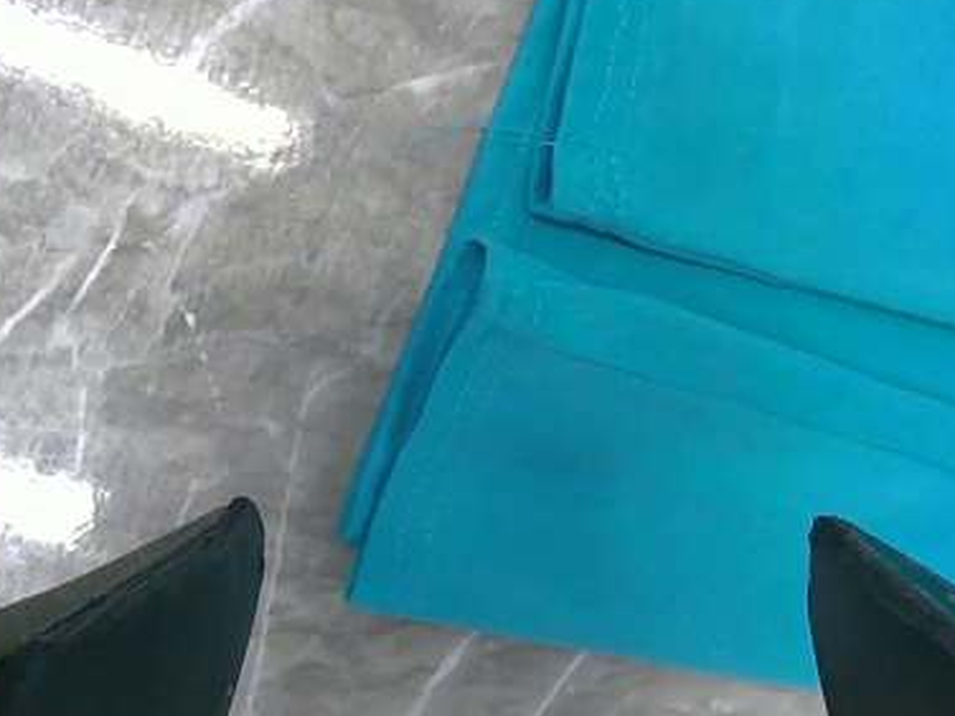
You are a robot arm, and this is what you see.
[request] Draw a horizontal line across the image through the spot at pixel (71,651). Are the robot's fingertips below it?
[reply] No.
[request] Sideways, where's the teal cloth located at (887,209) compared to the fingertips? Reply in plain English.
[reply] Just about 90 mm to the right.
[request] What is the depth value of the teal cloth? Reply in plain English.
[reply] Somewhere near 267 mm.
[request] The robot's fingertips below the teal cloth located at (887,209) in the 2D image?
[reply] Yes.
